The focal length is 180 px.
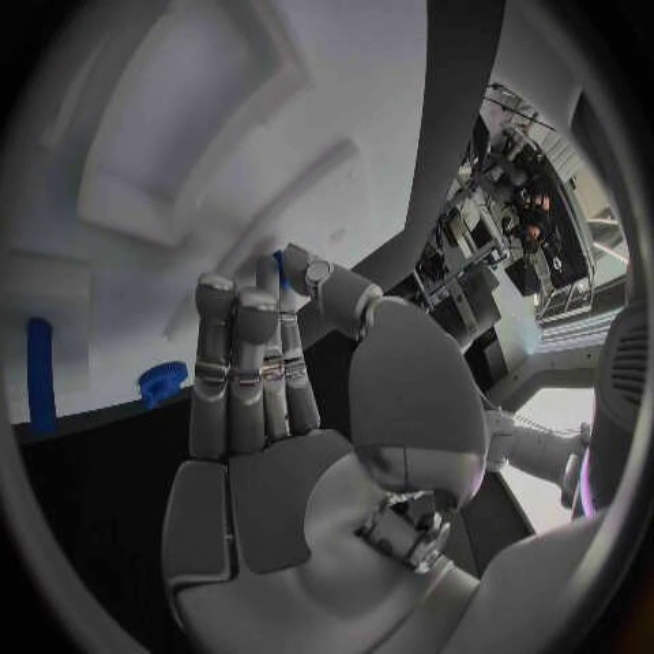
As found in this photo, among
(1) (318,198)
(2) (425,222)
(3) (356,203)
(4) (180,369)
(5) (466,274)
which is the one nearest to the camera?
(1) (318,198)

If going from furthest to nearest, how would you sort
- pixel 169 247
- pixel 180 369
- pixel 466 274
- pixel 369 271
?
pixel 466 274 > pixel 369 271 > pixel 180 369 > pixel 169 247

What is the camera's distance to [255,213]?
3.37 inches

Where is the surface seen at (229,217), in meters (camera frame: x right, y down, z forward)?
(-0.046, -0.044, 0.079)

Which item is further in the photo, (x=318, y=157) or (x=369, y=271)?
(x=369, y=271)

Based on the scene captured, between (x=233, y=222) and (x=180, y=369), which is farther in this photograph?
(x=180, y=369)

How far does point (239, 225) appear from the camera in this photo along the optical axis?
0.284ft

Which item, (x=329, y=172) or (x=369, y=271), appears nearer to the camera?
(x=329, y=172)

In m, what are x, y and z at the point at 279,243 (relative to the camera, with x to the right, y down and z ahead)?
(-0.028, -0.044, 0.114)

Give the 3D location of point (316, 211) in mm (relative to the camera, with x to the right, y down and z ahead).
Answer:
(-3, -57, 106)

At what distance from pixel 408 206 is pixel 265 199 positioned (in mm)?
157

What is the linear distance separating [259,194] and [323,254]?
0.286 feet

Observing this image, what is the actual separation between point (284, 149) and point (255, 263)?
2.62 inches

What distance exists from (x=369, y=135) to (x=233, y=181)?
0.234 ft

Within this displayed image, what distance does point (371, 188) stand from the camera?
0.375 ft

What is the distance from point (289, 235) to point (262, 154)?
0.169 feet

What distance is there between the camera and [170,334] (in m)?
0.124

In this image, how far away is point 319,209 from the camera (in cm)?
10.5

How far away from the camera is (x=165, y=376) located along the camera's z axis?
151 mm

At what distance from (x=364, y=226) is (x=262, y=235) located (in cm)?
9.9

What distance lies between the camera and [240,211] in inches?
3.14

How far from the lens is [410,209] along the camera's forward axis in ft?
0.580

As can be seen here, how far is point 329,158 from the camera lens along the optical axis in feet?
0.257
